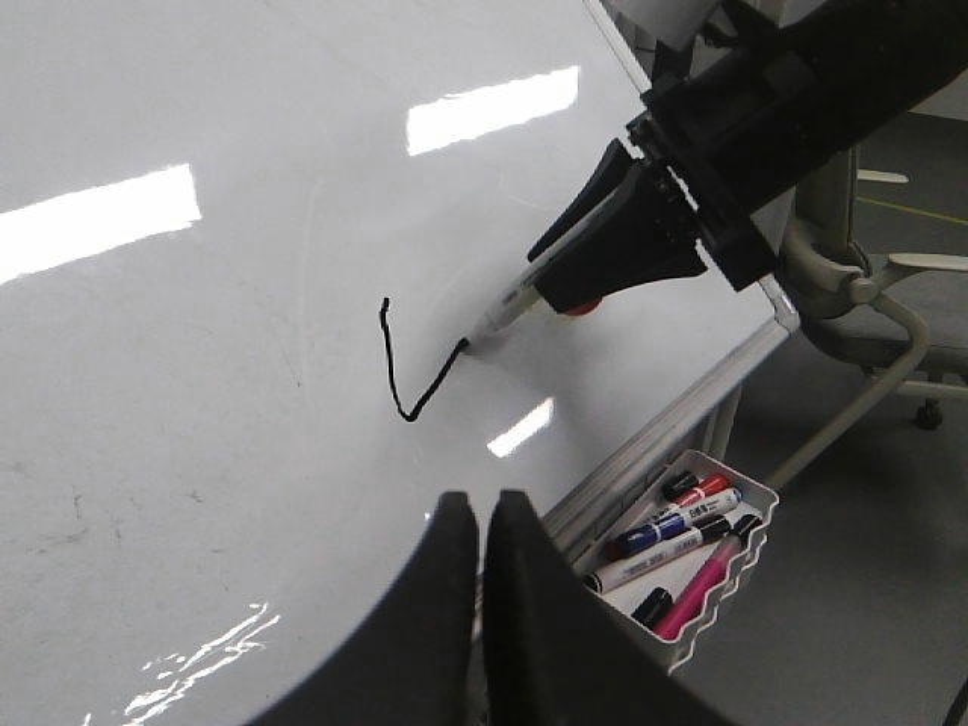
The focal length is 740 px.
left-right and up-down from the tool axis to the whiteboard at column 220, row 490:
9.1 centimeters to the left, 7.3 centimeters down
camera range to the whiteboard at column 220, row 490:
26.4 centimeters
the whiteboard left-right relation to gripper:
Left
